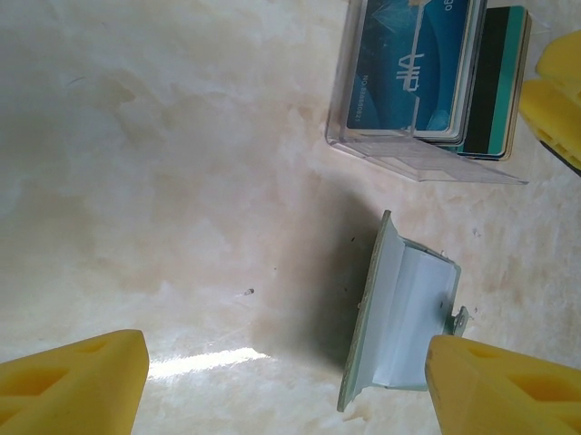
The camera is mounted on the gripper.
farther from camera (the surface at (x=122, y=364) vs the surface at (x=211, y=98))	the surface at (x=211, y=98)
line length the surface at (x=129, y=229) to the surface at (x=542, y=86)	234 mm
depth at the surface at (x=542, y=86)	202 mm
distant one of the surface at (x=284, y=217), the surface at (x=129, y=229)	the surface at (x=284, y=217)
